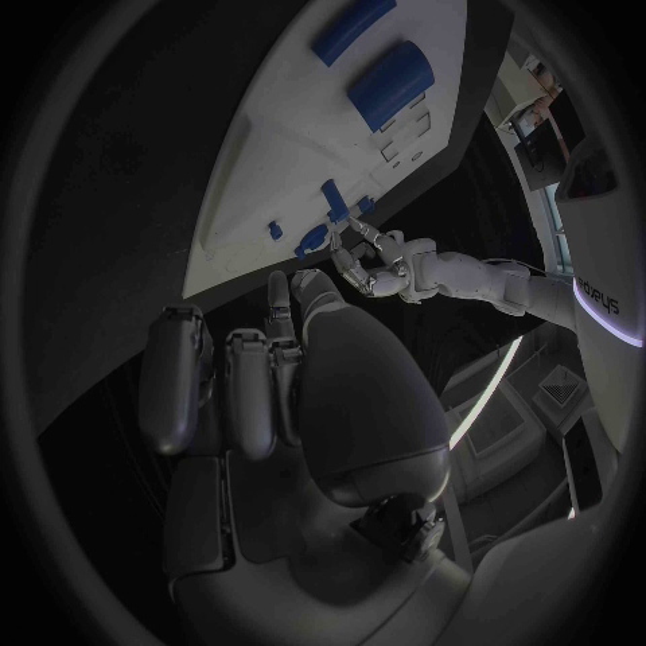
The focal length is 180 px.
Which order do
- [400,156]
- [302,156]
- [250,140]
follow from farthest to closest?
[400,156], [302,156], [250,140]

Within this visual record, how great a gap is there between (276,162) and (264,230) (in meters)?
0.08

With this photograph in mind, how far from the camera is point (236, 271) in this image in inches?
10.19

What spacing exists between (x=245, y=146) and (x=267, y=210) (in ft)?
0.24

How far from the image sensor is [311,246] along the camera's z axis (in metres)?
0.33

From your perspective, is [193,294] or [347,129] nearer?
[347,129]

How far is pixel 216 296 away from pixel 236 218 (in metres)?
0.21

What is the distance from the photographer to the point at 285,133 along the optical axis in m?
0.10

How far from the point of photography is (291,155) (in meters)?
0.11

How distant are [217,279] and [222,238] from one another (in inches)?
4.33

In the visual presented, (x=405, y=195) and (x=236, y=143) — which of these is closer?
(x=236, y=143)

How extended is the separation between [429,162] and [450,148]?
0.201 ft

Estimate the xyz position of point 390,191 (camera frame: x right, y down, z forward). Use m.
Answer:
(0.171, -0.246, 0.366)

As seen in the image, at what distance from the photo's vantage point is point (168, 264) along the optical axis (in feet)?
0.47

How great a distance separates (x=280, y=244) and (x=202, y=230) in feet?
0.53

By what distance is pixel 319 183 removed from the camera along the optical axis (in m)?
0.17

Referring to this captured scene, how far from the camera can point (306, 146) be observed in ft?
0.37

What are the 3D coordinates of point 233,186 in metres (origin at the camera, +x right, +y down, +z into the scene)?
(-0.058, -0.075, 0.103)

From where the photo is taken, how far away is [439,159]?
31.3 centimetres

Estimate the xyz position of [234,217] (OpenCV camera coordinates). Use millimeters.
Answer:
(-70, -70, 133)

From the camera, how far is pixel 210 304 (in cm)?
31.2

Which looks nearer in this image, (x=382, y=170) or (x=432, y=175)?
(x=382, y=170)

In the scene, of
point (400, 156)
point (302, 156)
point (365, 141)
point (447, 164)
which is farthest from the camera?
point (447, 164)
